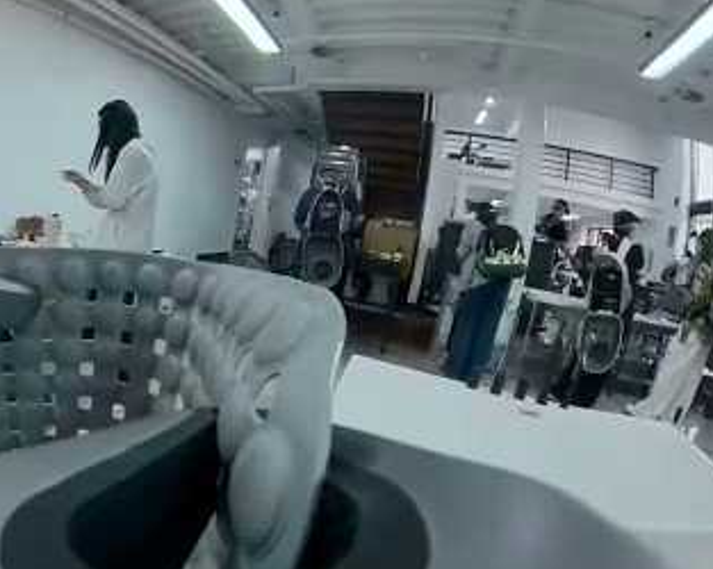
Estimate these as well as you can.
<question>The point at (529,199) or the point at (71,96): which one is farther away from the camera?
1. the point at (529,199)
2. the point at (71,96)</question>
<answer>1.</answer>
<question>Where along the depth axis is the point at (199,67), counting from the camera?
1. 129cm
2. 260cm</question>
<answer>2.</answer>
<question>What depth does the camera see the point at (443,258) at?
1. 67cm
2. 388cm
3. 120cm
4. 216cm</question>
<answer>2.</answer>
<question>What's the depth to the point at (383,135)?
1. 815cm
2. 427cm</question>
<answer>2.</answer>
